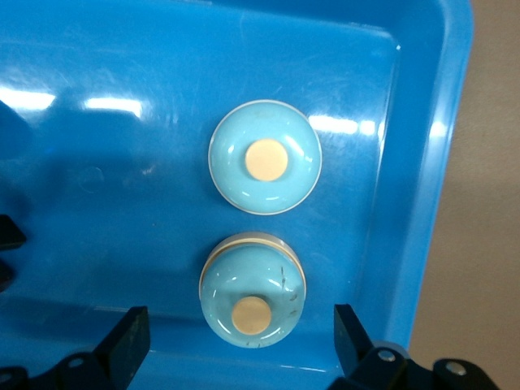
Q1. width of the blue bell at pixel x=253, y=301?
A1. 2.3in

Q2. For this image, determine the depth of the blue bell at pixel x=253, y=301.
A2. 6.2in

